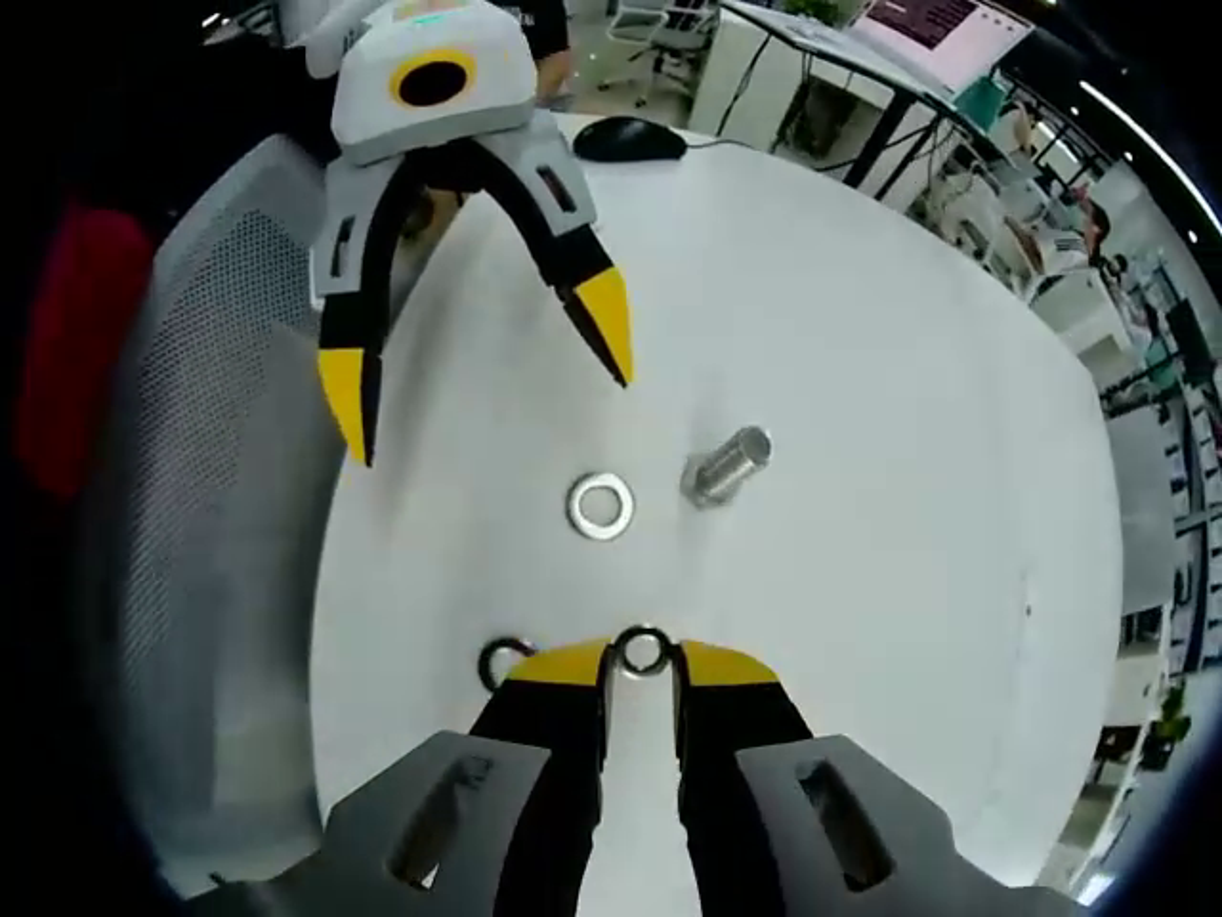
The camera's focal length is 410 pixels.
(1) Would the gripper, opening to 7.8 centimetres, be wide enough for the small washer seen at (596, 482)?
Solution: Yep.
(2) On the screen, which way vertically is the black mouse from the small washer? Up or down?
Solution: Up.
